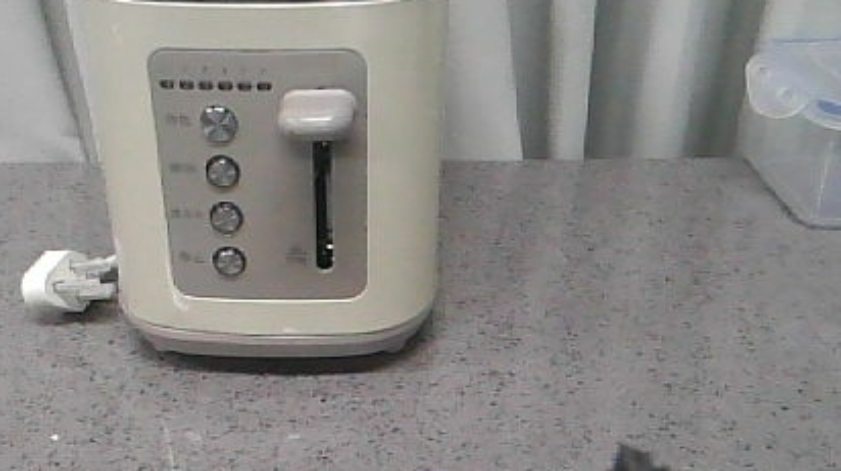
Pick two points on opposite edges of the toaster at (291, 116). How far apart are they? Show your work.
Actual span ≈ 14.0 cm
Endpoints: (94, 116), (439, 116)
Apparent span = 439 - 94 = 345 px
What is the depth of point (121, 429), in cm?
42.9
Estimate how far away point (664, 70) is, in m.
0.665
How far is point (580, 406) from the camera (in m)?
0.439
